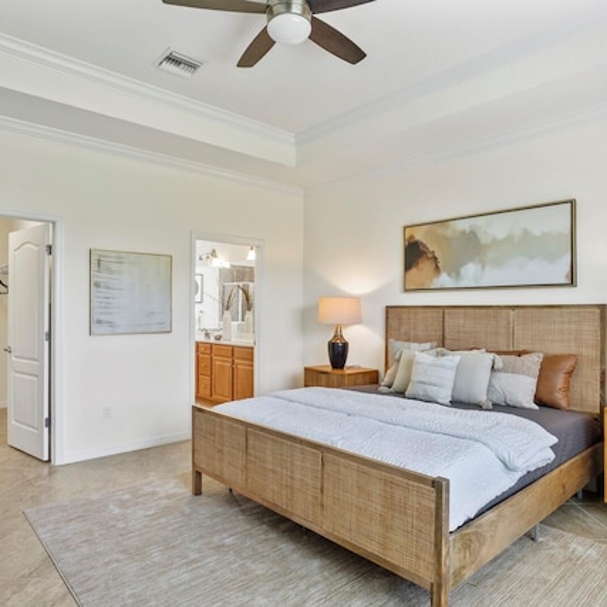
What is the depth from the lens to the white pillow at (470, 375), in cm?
334.4
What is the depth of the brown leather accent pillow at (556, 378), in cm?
336.7
